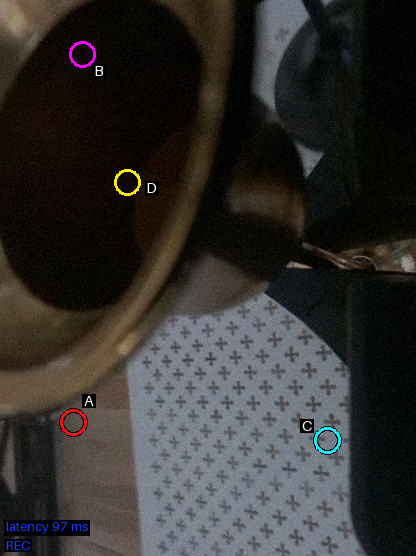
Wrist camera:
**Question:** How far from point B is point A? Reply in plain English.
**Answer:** Close to 0.507 metres.

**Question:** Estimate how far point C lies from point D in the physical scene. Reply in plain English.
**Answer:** Roughly 0.145 metres.

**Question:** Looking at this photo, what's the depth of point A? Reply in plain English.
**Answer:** 0.495 metres or so.

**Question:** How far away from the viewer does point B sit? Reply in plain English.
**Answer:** 0.075 metres.

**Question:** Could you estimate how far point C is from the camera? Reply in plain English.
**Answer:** Looks like 0.166 metres.

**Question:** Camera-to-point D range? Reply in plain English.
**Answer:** Looks like 0.081 metres.

